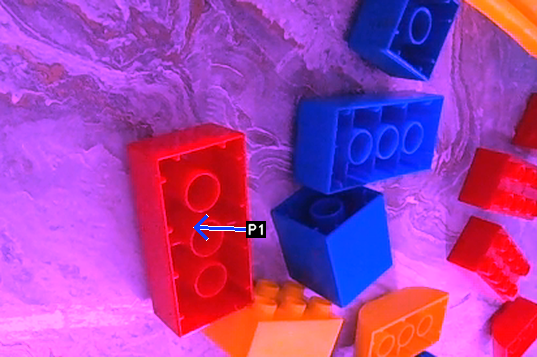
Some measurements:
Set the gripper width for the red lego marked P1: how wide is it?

Probably around 0.037 meters.

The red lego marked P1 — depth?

Around 0.162 meters.

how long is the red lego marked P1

close to 0.066 meters

